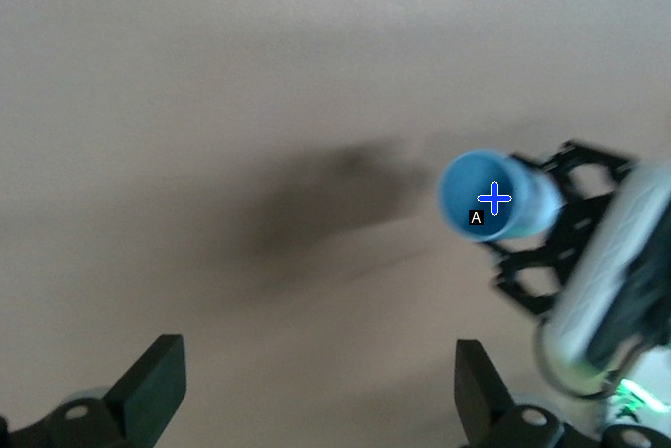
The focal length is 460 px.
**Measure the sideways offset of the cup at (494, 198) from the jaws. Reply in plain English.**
About 12.2 centimetres to the right.

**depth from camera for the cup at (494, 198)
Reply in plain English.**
The cup at (494, 198) sits about 35.4 centimetres away.

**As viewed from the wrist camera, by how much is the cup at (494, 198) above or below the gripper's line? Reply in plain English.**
4.0 centimetres up in the tool frame.

